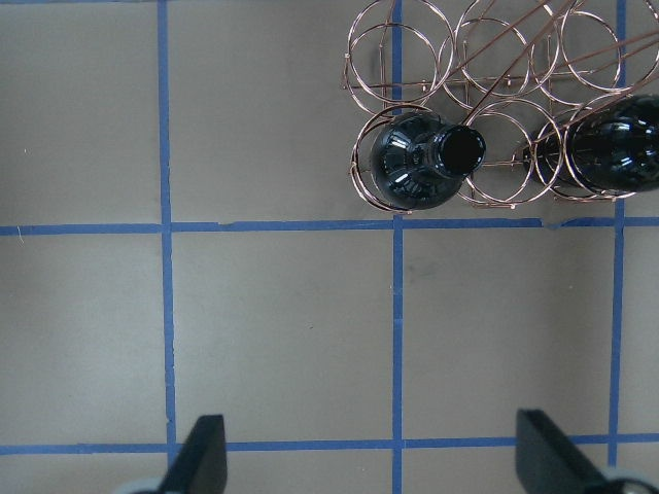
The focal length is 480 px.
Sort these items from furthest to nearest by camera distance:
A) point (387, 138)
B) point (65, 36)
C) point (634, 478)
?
1. point (634, 478)
2. point (65, 36)
3. point (387, 138)

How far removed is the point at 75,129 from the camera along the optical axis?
19.37 inches

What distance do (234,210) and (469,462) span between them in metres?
0.374

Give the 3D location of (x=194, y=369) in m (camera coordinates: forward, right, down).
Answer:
(0.510, -0.151, 0.135)

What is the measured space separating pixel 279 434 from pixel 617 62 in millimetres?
533

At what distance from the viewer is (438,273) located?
0.507 meters

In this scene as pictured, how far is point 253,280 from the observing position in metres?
0.505

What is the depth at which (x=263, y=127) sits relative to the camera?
49.5 cm

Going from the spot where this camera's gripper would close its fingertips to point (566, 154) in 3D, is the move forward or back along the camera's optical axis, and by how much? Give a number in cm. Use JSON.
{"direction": "forward", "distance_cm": 23.3}

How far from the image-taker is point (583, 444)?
0.521 m

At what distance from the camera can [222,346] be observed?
0.509 m

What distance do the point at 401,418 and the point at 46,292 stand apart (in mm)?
401

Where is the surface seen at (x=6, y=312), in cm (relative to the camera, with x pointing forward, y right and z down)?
(50.3, -35.0, 7.3)

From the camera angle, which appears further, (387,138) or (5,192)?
(5,192)

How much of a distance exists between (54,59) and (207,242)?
0.244m

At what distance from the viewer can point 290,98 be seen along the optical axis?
493mm

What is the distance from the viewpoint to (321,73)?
1.615ft

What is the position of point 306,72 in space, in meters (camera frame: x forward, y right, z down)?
(0.492, -0.030, -0.177)

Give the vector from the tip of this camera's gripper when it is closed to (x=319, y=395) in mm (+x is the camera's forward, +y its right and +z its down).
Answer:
(354, -28, 104)

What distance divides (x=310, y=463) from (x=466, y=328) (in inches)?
8.83

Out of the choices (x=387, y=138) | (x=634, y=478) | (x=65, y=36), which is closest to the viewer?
(x=387, y=138)

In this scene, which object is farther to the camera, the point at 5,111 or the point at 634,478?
the point at 634,478

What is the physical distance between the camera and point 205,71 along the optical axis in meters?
0.490

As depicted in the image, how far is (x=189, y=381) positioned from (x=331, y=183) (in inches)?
10.23

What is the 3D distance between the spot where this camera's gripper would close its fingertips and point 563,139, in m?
0.328

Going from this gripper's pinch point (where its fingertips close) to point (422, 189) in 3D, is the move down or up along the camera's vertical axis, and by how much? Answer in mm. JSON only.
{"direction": "up", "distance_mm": 98}
